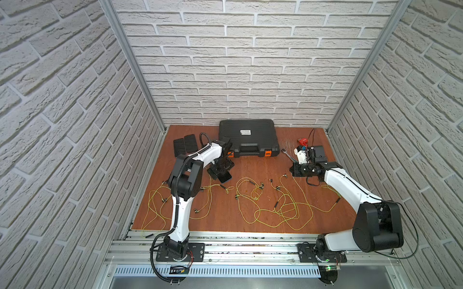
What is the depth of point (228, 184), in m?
0.97
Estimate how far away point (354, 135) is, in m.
1.01
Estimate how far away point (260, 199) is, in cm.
91.2
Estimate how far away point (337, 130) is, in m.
1.18
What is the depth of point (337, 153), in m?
1.17
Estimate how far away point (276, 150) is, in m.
1.04
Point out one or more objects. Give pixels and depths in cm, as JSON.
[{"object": "black plastic tool case", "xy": [245, 135], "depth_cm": 109.9}, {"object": "purple-edged smartphone", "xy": [179, 145], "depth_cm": 113.2}, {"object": "black smartphone", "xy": [190, 146], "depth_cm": 115.1}]
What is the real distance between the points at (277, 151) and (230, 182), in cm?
33.9
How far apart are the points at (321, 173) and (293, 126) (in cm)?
68.3
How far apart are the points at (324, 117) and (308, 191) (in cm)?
55.4
